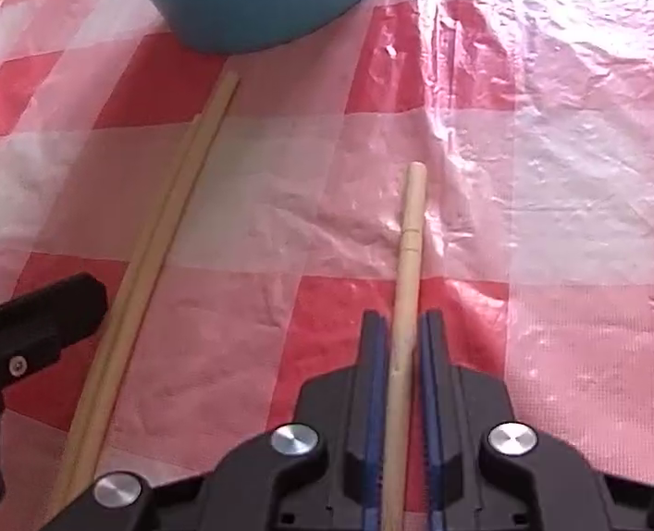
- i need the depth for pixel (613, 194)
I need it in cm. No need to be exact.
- 14 centimetres, roughly.
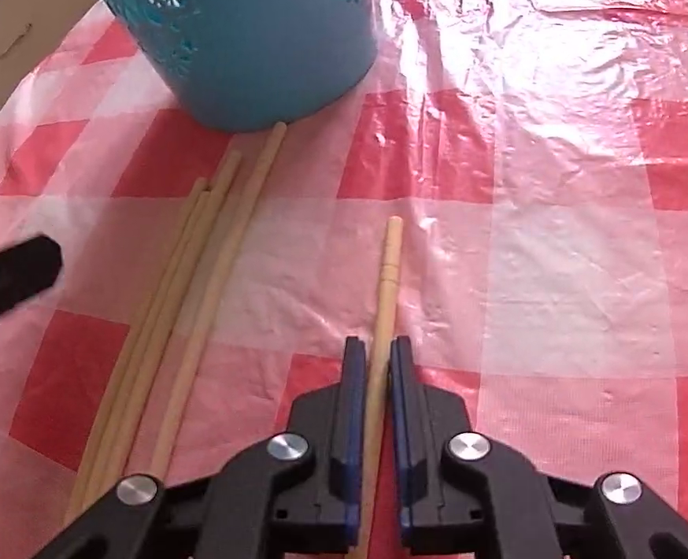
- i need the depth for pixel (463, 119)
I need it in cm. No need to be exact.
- 17 centimetres, roughly.
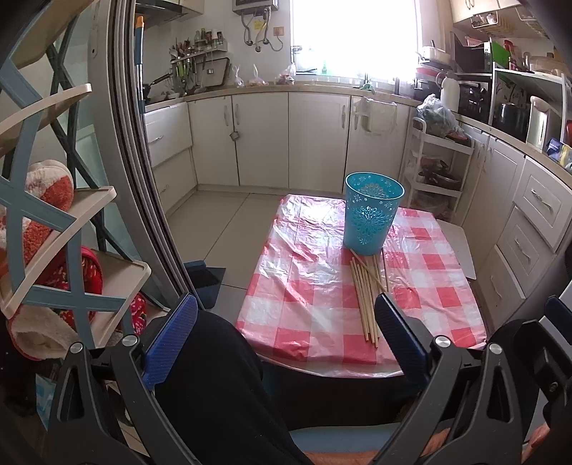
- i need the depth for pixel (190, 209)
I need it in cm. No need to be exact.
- 147 centimetres, roughly.
